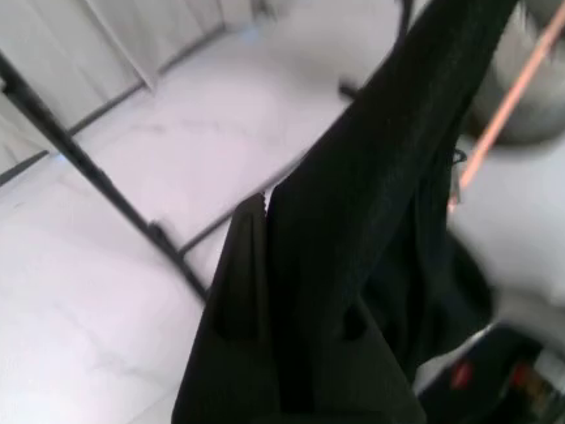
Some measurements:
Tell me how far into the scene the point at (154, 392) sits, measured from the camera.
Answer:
The point at (154, 392) sits about 102.1 cm away.
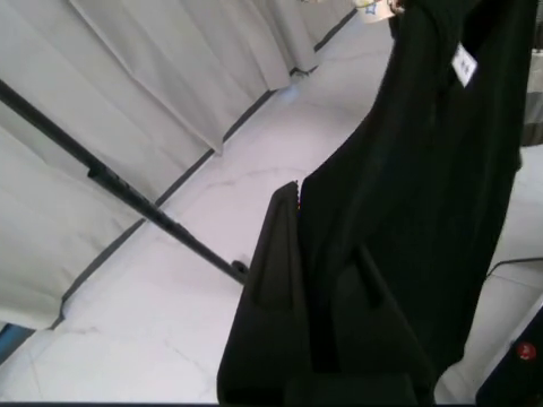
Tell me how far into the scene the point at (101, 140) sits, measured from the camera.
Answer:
The point at (101, 140) sits about 133.7 cm away.
